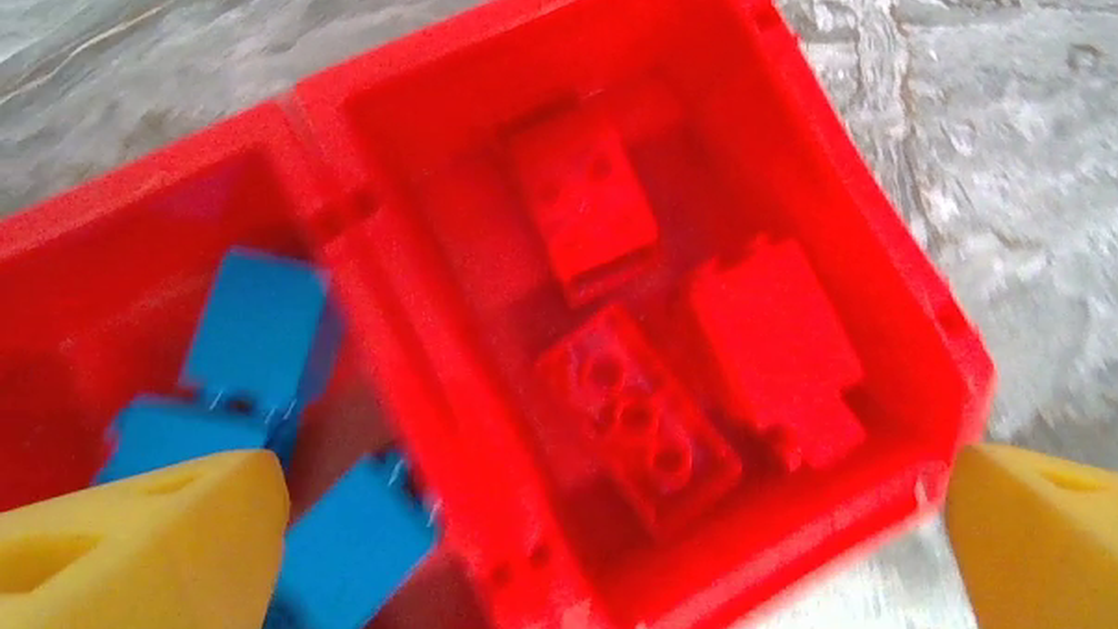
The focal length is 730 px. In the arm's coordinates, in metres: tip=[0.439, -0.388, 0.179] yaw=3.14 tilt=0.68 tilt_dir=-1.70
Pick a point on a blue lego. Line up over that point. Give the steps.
Blue lego: pixel (158, 433)
Going straight down, the gripper lands at: (567, 429)
Error right in the image ≈ -0.113 m
Error up in the image ≈ 0.001 m
Image right, in the arm's axes = (cos(yaw), sin(yaw)) = (cos(3.14), sin(3.14)) = (-1.000, 0.002)
Image up, in the arm's axes = (-sin(yaw), cos(yaw)) = (-0.002, -1.000)
Move = error right * image right + error up * image up = -0.113 * (-1.000, 0.002) + 0.001 * (-0.002, -1.000) = (0.113, -0.001) m
Target = tip + move = (0.439, -0.388) + (0.113, -0.001) = (0.552, -0.389) m
Length of the move = sqrt(0.113^2 + (-0.001)^2) = 0.113 m
Lined up before the move (within 0.02 m)? 0.113 >= 0.02, so no
